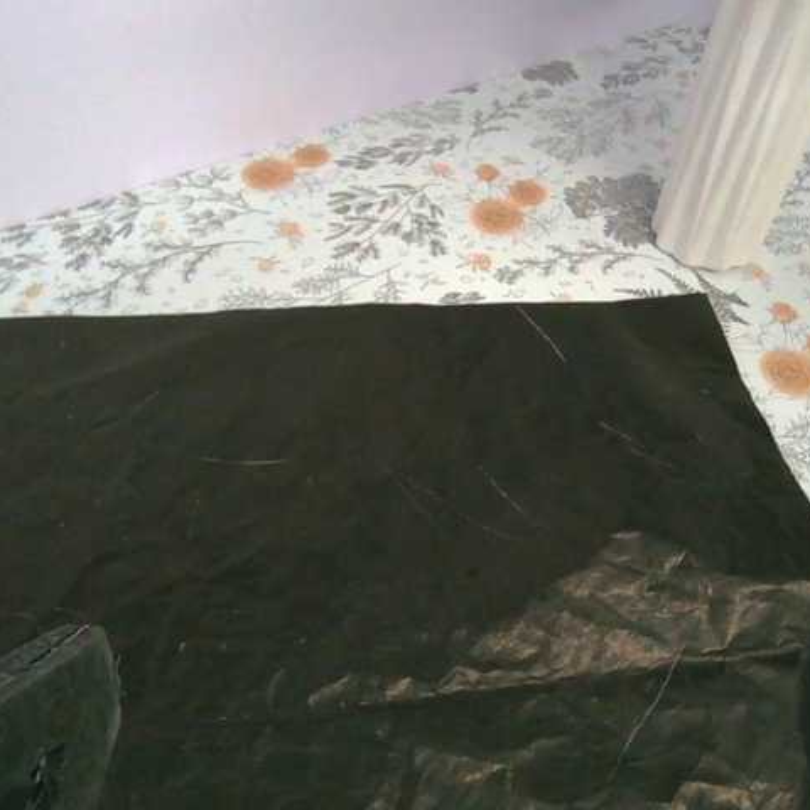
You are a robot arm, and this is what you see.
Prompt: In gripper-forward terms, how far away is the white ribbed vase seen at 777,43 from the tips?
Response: 15.1 inches along the approach axis.

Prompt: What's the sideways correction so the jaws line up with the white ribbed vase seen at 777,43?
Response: 7.1 inches to the right to line up with the white ribbed vase seen at 777,43.

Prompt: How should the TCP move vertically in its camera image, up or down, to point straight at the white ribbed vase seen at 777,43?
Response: Go up.

